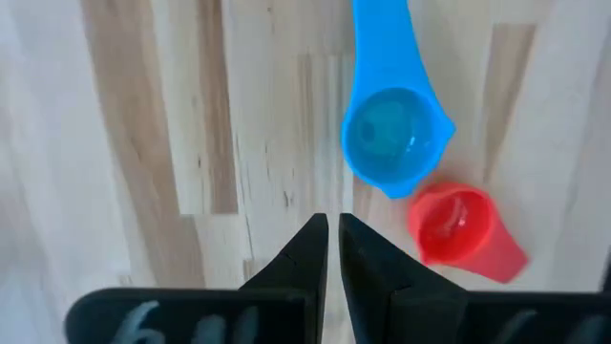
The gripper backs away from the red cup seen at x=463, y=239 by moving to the left.
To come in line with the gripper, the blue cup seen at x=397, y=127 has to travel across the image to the left.
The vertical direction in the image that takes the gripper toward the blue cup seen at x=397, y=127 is up.
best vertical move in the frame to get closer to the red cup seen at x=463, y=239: down
